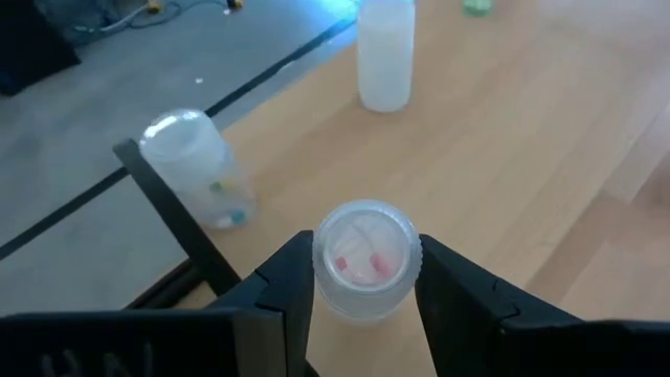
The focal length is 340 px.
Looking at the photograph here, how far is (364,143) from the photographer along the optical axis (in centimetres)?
20.9

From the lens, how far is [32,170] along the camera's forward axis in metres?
1.600

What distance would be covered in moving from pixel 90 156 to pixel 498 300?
6.490ft

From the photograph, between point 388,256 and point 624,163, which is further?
point 624,163

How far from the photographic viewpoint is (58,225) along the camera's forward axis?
4.522 ft

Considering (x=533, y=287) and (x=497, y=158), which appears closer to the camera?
(x=533, y=287)

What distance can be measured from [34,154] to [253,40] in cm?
127.9

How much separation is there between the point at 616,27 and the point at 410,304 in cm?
25.5

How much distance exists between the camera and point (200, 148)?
0.145 metres

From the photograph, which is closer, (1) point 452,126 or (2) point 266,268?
(2) point 266,268

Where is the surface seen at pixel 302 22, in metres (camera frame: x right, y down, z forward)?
(-0.218, -1.025, 2.045)

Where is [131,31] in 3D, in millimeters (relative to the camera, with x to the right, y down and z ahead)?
(-1351, -1044, 2192)

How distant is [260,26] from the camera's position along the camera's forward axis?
206.3 centimetres

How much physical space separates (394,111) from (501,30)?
0.117 meters

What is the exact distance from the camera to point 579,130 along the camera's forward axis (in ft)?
0.646

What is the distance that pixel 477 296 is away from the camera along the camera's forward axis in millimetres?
66

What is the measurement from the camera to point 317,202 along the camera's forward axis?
0.189 meters
